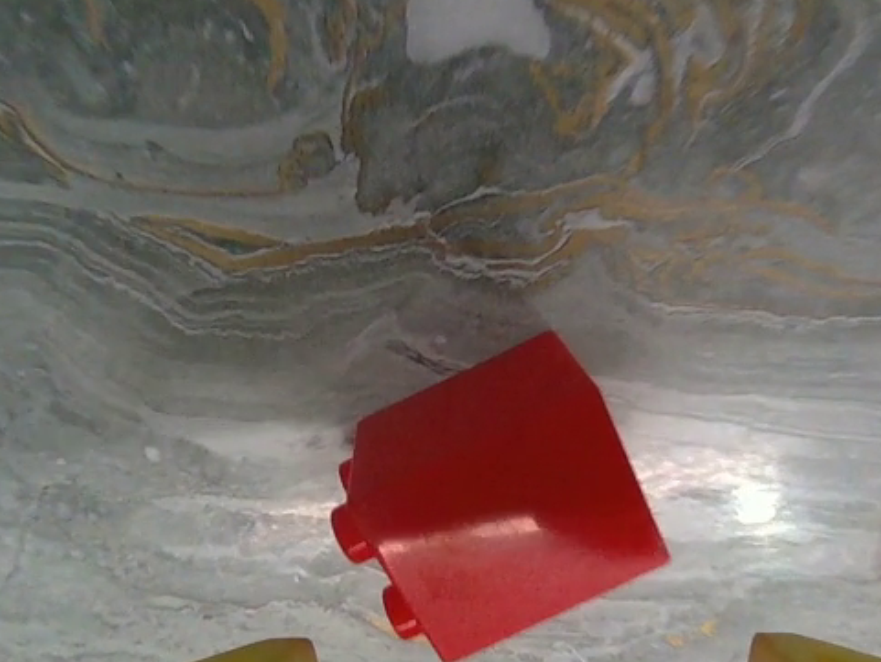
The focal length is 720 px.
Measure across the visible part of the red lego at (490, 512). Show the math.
True size ~ 4.3 cm
Endpoints: (430, 385), (542, 621)
Apparent size = sqrt((542 - 430)**2 + (621 - 385)**2) = 261 px
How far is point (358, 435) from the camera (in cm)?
12.0
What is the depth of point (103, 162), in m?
0.106
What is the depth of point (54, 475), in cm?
12.2
